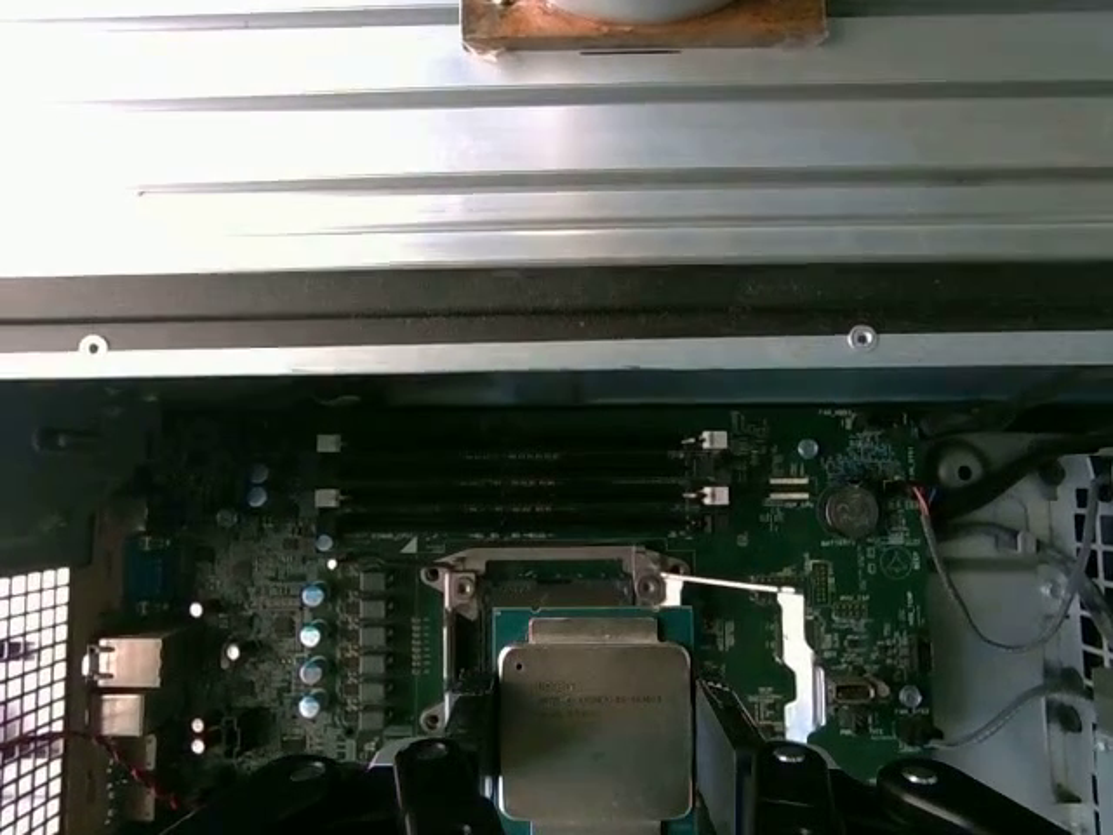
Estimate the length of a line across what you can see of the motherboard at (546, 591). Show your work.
Physical span ≈ 30.5 cm
Opposite edges: (125, 603), (924, 582)
Span in the image = √((924 − 125)² + (603 − 582)²) = 799 px
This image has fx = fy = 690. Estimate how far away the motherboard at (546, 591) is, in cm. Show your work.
Depth = focal length × physical span ÷ span in the image = 690 × 30.5 ÷ 799 = 26.3 cm
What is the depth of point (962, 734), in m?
0.273
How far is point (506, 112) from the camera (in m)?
0.302
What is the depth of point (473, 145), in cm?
30.2
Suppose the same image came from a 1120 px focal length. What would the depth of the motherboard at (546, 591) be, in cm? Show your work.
Depth = focal length × physical span ÷ span in the image = 1120 × 30.5 ÷ 799 = 42.8 cm
